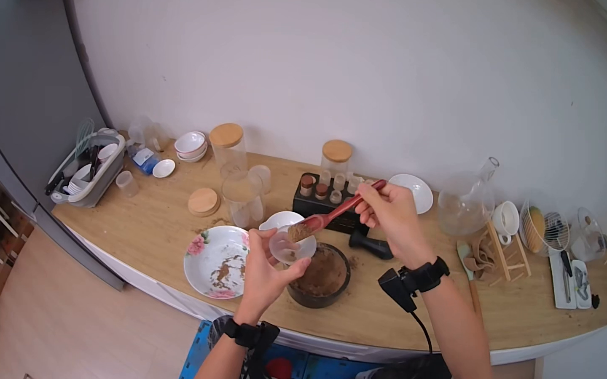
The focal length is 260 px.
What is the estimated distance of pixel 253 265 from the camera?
1.220ft

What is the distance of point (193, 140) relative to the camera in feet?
2.700

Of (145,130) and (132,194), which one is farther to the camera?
(145,130)

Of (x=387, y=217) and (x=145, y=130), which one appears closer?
(x=387, y=217)

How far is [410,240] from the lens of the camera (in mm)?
302

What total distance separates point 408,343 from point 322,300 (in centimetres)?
26.4

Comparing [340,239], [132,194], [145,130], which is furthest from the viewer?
[145,130]

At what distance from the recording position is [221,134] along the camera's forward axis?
69.7 cm

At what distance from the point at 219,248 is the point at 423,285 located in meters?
0.505

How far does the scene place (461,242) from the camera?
64.7 centimetres

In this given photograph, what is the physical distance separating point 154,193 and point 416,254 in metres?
0.777

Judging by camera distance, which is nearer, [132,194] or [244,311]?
[244,311]

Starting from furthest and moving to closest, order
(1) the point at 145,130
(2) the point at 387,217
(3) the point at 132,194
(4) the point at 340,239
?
(1) the point at 145,130 > (3) the point at 132,194 > (4) the point at 340,239 > (2) the point at 387,217

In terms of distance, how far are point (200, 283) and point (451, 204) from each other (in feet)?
2.283

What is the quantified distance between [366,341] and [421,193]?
0.447 m

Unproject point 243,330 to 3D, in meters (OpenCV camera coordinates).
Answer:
(-0.086, 0.208, 0.333)

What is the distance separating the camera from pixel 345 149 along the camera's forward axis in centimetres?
72.5

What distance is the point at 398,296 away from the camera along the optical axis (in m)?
0.336

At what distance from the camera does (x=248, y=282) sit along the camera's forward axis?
14.50 inches

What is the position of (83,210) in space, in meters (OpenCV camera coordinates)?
(-0.776, 0.082, 0.671)

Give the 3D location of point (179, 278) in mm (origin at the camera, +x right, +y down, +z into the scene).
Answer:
(-310, 225, 571)

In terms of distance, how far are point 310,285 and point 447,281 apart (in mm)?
296

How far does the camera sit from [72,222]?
2.066 ft
